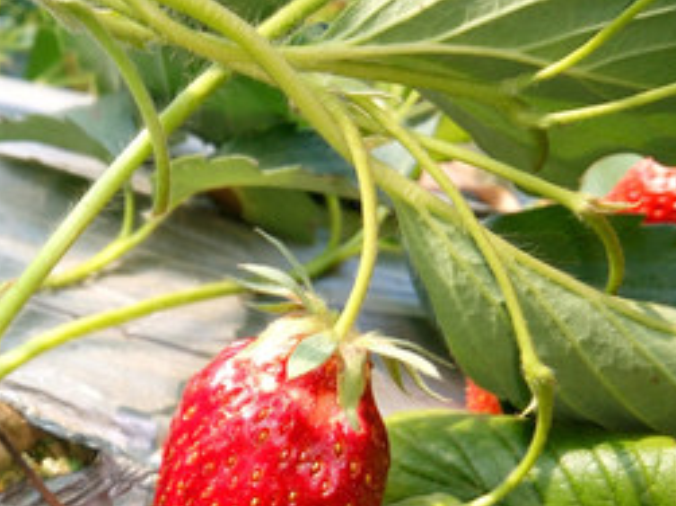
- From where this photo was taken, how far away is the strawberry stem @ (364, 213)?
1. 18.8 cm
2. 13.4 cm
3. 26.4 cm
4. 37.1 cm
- 3. 26.4 cm
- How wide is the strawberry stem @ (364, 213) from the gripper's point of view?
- 0.3 cm
